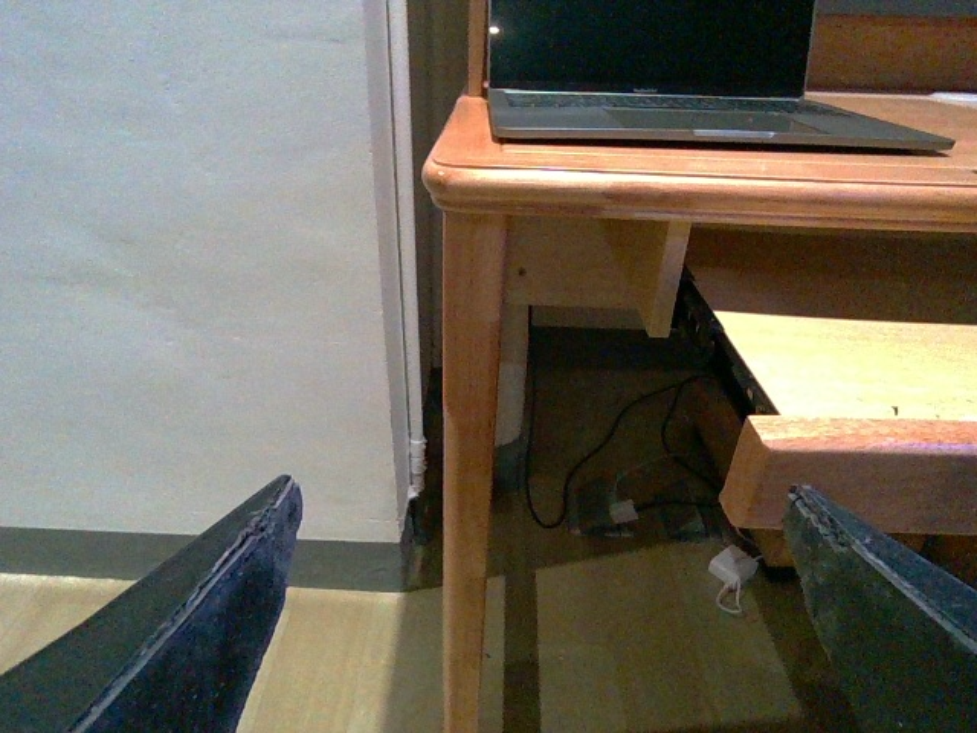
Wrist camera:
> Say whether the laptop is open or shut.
Open
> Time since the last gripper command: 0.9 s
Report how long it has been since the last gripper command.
It has been 0.9 s since the last gripper command.
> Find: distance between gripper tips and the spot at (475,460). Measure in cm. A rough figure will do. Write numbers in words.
thirty-five centimetres
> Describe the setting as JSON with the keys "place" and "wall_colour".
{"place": "indoor room", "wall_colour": "white"}
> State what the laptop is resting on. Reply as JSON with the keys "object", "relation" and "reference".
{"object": "laptop", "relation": "on", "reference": "wooden desk"}
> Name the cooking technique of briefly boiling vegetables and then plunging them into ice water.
Blanching
